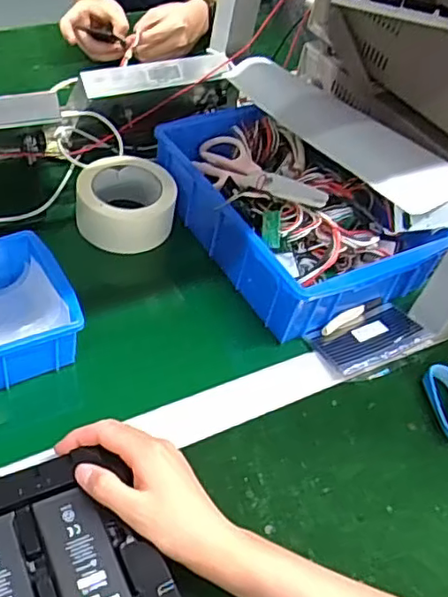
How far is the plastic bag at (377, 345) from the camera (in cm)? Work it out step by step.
Opposite edges: (325, 362), (417, 322)
Real span across the line of sight ≈ 10.0 cm
Span in the image = √((417 − 325)² + (362 − 322)²) = 100 px
Focal length ≈ 610 px
Distance from the camera = focal length × real span ÷ span in the image = 610 × 10.0 ÷ 100 = 61.0 cm
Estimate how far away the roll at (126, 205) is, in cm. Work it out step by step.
Opposite edges: (75, 204), (176, 204)
Real span across the line of sight ≈ 11.5 cm
Span in the image = 176 − 75 = 101 px
Distance from the camera = focal length × real span ÷ span in the image = 610 × 11.5 ÷ 101 = 69.5 cm
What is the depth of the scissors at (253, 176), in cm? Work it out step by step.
Opposite edges: (207, 140), (318, 208)
Real span across the line of sight ≈ 14.3 cm
Span in the image = √((318 − 207)² + (208 − 140)²) = 130 px
Distance from the camera = focal length × real span ÷ span in the image = 610 × 14.3 ÷ 130 = 67.1 cm
